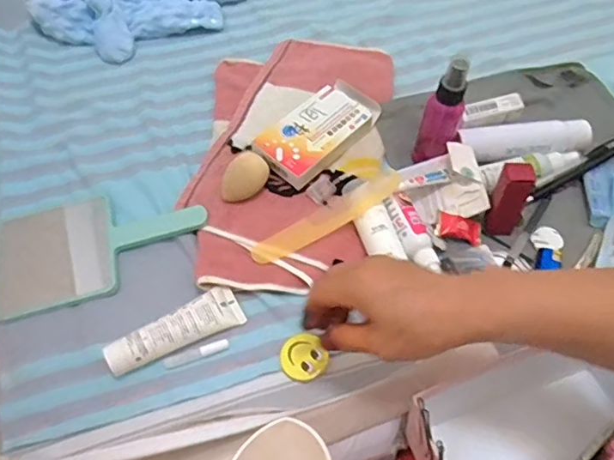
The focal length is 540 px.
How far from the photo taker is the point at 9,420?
46.5 centimetres

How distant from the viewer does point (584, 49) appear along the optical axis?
69.9cm

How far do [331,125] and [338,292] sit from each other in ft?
0.807

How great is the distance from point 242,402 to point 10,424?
0.627 ft

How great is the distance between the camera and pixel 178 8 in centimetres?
74.7

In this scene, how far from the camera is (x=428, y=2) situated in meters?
0.765

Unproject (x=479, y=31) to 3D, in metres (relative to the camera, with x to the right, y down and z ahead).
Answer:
(0.238, -0.274, 0.736)

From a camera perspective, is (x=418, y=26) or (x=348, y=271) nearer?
(x=348, y=271)

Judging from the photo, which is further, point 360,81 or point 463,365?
point 360,81

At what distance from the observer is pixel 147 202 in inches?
23.18

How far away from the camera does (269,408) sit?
0.473 meters

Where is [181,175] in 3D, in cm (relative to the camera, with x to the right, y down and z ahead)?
(-14.0, -6.1, 61.4)

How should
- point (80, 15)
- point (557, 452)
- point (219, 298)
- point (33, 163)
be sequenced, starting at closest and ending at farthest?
1. point (557, 452)
2. point (219, 298)
3. point (33, 163)
4. point (80, 15)

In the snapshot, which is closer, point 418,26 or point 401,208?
point 401,208

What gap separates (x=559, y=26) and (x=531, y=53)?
0.273 ft

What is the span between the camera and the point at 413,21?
750 millimetres

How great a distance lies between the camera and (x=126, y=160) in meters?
0.624

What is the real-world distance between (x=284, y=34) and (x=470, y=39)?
0.824ft

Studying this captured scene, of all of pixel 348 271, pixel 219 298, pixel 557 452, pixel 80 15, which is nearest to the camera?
pixel 348 271

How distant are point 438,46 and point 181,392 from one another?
0.540 metres

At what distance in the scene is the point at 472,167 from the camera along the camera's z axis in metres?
0.560

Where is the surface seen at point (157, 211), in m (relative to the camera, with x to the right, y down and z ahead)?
(-0.157, -0.019, 0.578)

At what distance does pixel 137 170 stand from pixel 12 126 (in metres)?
0.180
